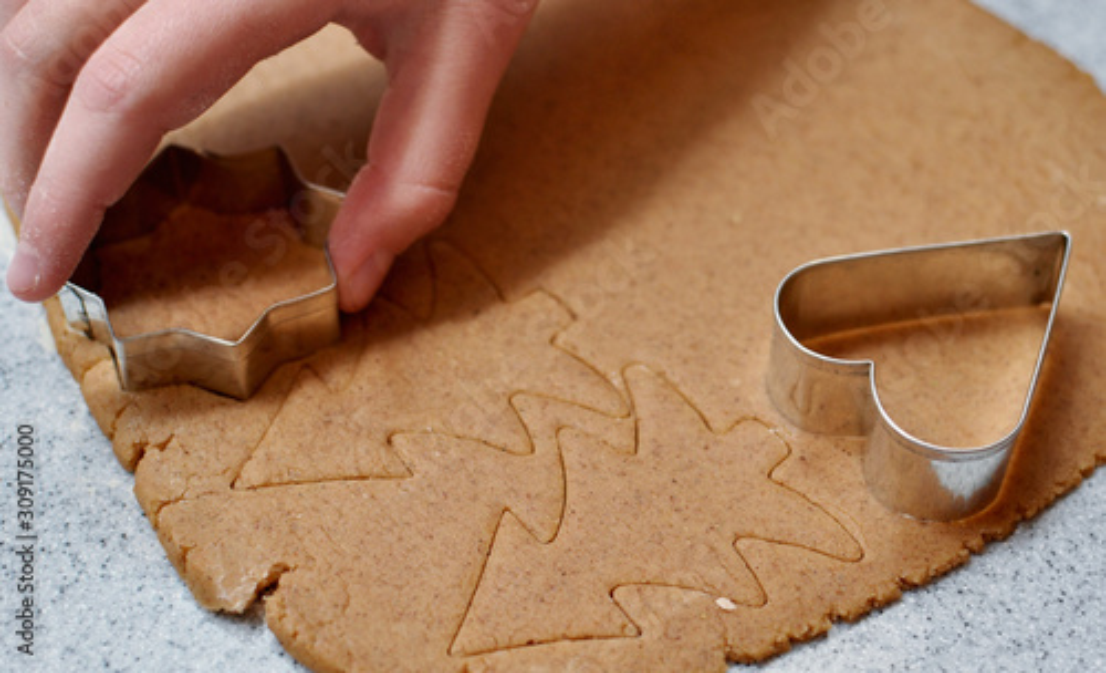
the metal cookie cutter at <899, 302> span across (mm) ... 52
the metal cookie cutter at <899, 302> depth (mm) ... 341
